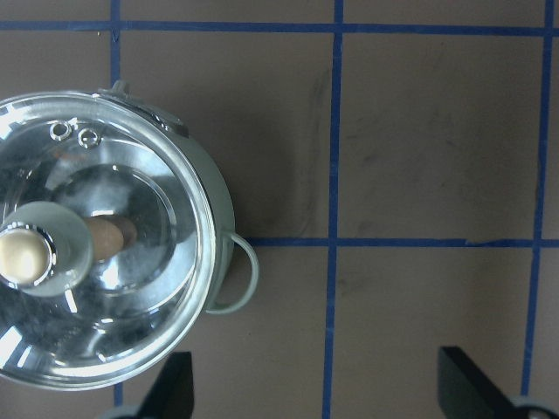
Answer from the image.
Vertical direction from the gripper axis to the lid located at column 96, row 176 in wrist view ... up
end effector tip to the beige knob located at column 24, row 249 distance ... 8.0in
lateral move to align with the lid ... 7.6in left
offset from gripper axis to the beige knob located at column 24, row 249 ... 6.9in left and 1.0in up
